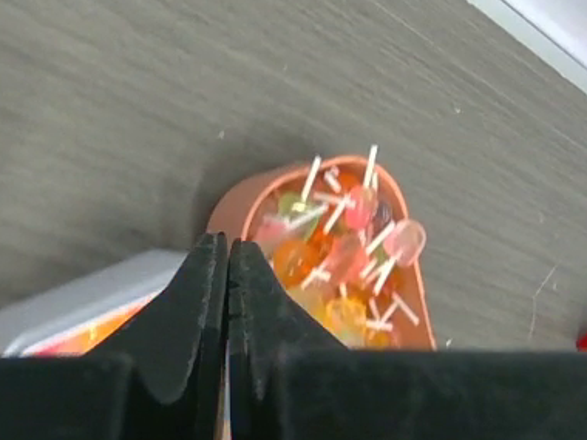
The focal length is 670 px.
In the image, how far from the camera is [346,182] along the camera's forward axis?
1.047 ft

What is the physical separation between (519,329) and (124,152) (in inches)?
11.93

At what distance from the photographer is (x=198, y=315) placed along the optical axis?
0.316 feet

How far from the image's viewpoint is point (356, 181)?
32.1 cm

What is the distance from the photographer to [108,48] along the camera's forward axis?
0.29 metres

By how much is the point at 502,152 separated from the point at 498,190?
0.087ft

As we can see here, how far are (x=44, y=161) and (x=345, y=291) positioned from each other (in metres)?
0.15

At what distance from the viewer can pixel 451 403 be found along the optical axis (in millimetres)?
34

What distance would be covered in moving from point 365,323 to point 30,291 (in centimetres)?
16.2

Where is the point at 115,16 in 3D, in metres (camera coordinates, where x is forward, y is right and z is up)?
(0.296, -0.082, 0.094)

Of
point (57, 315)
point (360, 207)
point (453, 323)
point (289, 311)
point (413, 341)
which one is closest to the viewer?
point (289, 311)

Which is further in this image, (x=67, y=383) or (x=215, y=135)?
(x=215, y=135)

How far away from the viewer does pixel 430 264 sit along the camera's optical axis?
41.9cm

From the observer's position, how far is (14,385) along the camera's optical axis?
0.03 m

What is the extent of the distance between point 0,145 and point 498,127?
0.32m

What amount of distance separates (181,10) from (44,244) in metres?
0.13

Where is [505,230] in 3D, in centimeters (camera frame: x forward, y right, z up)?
(46.0, 14.0, -0.6)

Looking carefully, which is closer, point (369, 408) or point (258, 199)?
point (369, 408)

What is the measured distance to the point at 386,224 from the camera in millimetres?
333

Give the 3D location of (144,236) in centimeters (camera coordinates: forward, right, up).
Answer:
(30.8, -7.0, -0.8)

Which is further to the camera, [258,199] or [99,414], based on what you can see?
[258,199]

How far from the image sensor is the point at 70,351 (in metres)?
0.23

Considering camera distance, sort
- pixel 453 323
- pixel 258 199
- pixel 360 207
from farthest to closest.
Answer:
pixel 453 323, pixel 360 207, pixel 258 199
